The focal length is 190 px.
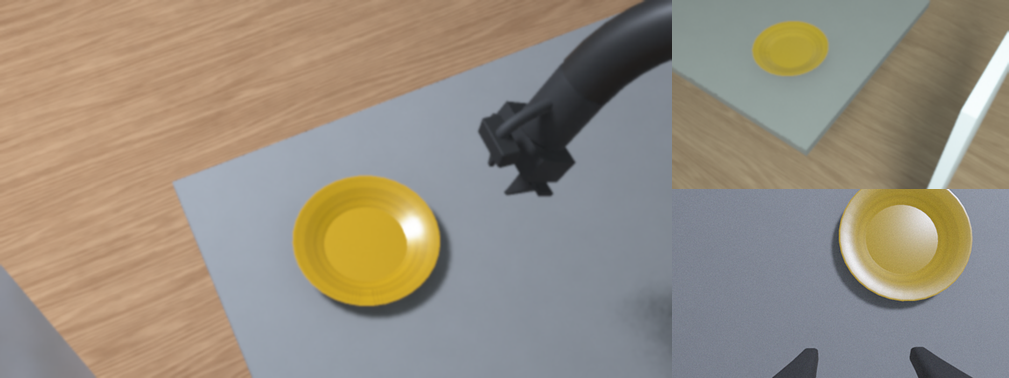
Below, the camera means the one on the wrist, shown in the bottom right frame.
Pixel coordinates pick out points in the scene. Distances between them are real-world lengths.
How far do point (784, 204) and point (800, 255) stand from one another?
9.8cm

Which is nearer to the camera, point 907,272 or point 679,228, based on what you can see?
point 907,272

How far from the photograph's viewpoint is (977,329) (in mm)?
308

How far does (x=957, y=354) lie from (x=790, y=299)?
0.941ft

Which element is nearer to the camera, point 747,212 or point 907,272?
point 907,272

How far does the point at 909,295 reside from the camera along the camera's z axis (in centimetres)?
29.8

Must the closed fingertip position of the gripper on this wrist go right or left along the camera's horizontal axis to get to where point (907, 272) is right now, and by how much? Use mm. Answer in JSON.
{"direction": "right", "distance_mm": 101}

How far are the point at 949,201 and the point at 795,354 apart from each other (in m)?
0.357

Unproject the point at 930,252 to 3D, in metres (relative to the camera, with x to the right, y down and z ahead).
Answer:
(0.151, -0.053, 0.320)

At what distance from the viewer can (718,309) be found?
1.063ft

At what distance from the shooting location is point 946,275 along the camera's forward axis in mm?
302

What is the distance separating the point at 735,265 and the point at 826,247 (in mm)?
162

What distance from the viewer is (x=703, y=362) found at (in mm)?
315

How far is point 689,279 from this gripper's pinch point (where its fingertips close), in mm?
373

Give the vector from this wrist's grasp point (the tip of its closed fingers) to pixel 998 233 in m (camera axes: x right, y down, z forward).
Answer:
(0.259, -0.114, 0.245)

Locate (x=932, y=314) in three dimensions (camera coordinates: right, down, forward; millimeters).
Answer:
(151, 51, 313)

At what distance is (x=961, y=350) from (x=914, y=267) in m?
0.152

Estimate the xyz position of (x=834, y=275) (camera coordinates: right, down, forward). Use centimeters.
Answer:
(-0.9, -1.3, 32.4)

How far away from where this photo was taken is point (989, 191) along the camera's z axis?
332 mm

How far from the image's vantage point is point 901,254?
1.052 ft

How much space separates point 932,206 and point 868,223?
111 millimetres

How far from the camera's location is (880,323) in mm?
314

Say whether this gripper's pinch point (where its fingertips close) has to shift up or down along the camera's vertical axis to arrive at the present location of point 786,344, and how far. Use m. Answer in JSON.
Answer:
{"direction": "down", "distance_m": 0.073}

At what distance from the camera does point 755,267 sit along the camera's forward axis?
33.0cm
